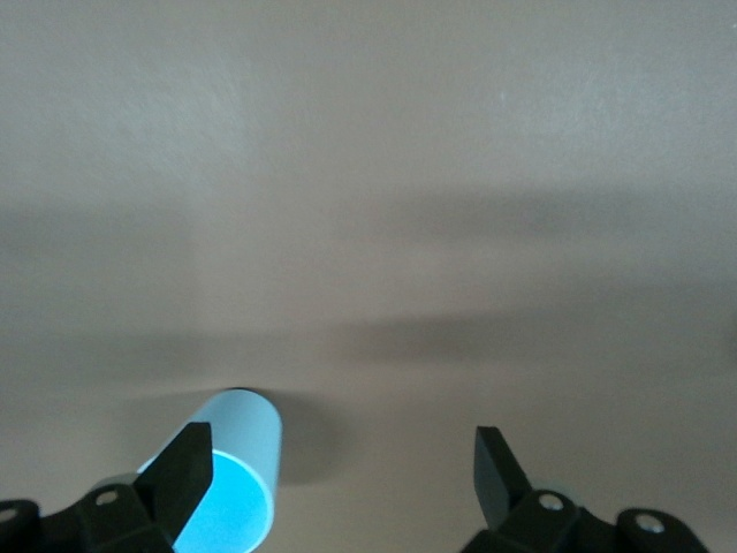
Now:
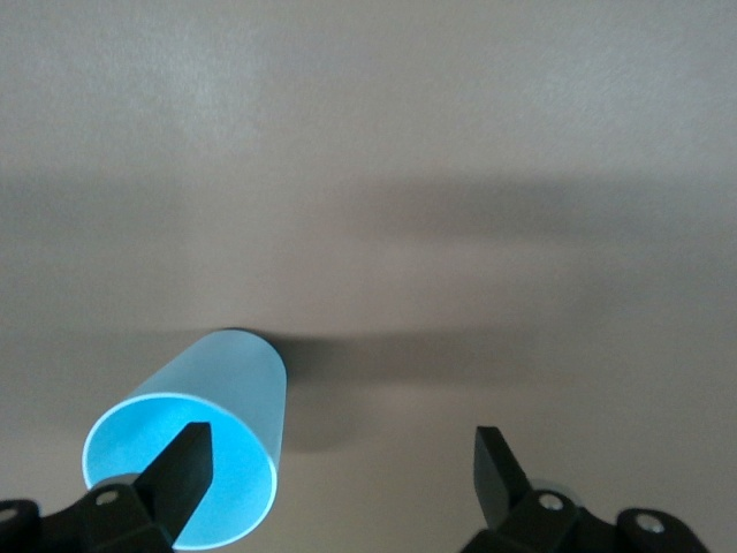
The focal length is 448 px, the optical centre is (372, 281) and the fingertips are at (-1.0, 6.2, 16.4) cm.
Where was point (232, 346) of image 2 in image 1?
[236, 405]
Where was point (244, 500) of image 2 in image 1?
[244, 528]
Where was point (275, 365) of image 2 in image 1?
[271, 417]
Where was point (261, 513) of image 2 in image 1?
[259, 537]
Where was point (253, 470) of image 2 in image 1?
[251, 501]
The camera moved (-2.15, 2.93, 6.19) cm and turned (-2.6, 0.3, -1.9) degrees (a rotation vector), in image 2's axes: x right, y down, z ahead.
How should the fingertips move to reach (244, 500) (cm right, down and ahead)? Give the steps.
Match in image 1: (244, 528)
Lens distortion: small
With the camera's turn undone = (244, 528) rotated by (2.6, -0.3, 1.9) degrees = (237, 498)
Parallax in x = 237 − 244 = -7 px, too small to triangulate
Depth by eye ≈ 20.1 cm
Right of the camera = (x − centre x) × depth ÷ focal length = (244 − 372) × 20.1 ÷ 448 = -5.7 cm
Down from the camera = (y − centre y) × depth ÷ focal length = (500 − 281) × 20.1 ÷ 448 = 9.8 cm
From the fingertips = (right, down, depth) − fingertips = (-5.7, 9.8, 20.1) − (-1.0, 6.2, 16.4) = (-4.7, 3.6, 3.7) cm
Between the fingers? no
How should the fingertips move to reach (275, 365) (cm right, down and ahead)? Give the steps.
Match in image 1: (271, 417)
Lens distortion: small
With the camera's turn undone = (271, 417) rotated by (2.6, -0.3, 1.9) degrees = (266, 392)
Parallax in y = 392 − 365 = 27 px
Pixels from centre = 392 − 281 = 111 px
Depth = (focal length × move down − pixels from centre × move ahead) ÷ parallax = (448 × 2.93 − 111 × 6.19) ÷ 27 = (1312.64 − 687.09) ÷ 27 = 625.55 ÷ 27 = 23.2 cm
Right of the camera = (x − centre x) × depth ÷ focal length = (275 − 372) × 23.2 ÷ 448 = -5.0 cm
Down from the camera = (y − centre y) × depth ÷ focal length = (365 − 281) × 23.2 ÷ 448 = 4.3 cm
From the fingertips = (right, down, depth) − fingertips = (-5.0, 4.3, 23.2) − (-1.0, 6.2, 16.4) = (-4.0, -1.9, 6.8) cm
Between the fingers? no
